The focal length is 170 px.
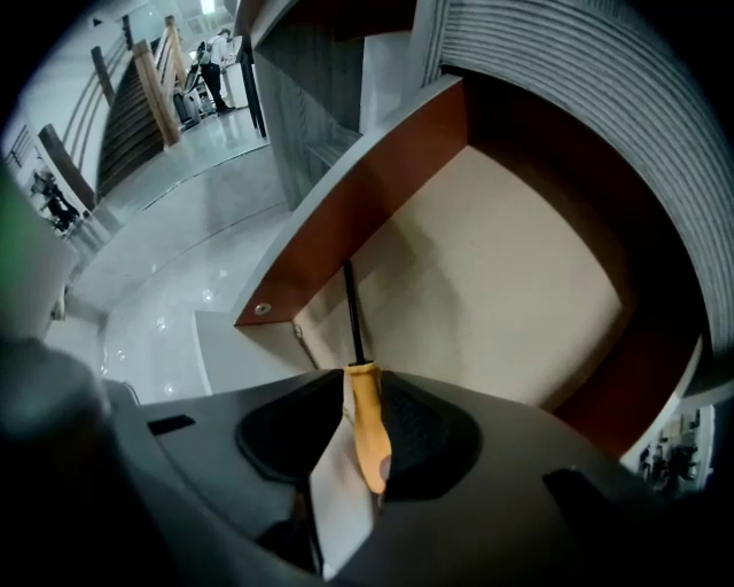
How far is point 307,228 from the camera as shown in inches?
3.31

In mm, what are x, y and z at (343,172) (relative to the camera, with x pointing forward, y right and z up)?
(70, -10, 53)

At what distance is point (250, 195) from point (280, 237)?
2.572 ft

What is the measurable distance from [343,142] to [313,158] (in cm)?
13.3

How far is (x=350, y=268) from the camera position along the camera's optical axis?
0.397 feet

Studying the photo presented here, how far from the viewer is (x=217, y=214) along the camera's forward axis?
1.892 ft

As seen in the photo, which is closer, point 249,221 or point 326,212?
point 326,212

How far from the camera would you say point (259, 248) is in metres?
0.616

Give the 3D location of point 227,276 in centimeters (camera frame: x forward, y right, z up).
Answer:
(55.0, -52.2, 4.4)

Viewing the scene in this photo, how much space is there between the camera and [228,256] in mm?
589

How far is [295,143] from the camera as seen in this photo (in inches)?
18.77

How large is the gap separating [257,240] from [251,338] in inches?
26.63

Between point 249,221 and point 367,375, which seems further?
point 249,221

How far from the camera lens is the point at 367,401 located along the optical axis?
0.325 feet

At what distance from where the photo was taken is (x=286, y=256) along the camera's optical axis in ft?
0.298

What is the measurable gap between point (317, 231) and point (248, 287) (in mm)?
60

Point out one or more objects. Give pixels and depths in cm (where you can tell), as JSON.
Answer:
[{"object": "screwdriver", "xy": [365, 414], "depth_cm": 9.8}, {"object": "open drawer", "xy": [517, 275]}]

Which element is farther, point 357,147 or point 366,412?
point 366,412
